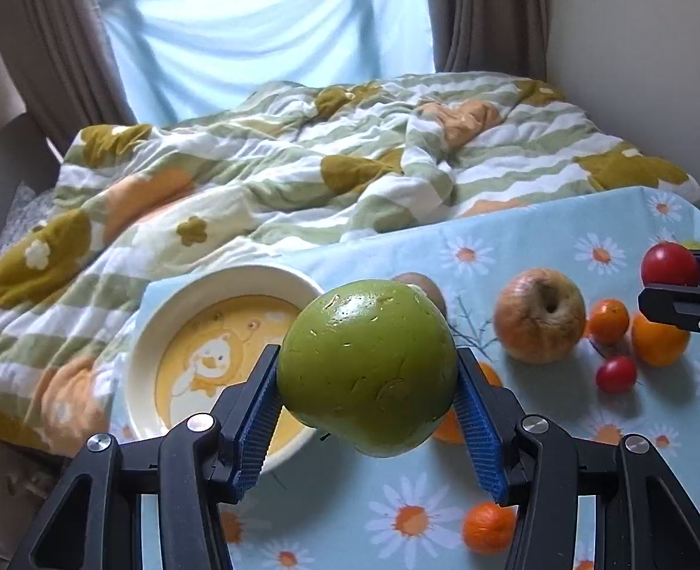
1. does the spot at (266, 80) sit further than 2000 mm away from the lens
no
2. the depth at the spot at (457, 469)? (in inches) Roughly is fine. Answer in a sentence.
Along the camera's viewing axis, the spot at (457, 469) is 9 in out.
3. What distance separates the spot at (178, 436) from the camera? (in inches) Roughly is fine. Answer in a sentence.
The z-distance from the camera to the spot at (178, 436) is 3 in.
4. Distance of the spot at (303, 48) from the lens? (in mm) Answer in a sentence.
The z-distance from the camera to the spot at (303, 48) is 1227 mm.
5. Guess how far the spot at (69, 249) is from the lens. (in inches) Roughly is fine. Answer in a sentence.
In this image, the depth of the spot at (69, 249) is roughly 26 in.
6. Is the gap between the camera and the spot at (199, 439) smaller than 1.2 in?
no
